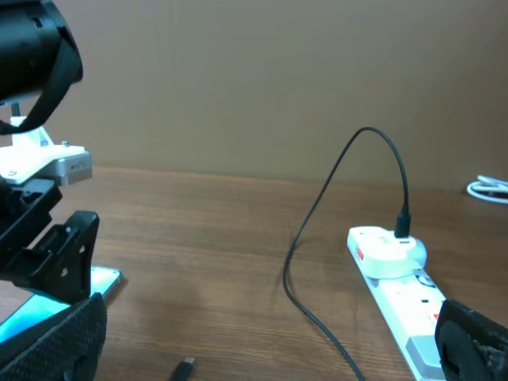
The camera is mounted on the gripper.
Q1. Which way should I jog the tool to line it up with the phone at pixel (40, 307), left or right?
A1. left

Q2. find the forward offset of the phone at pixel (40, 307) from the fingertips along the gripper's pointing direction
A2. roughly 6.9 inches

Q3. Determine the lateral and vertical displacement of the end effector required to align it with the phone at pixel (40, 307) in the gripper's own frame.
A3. left by 8.8 inches, down by 6.6 inches

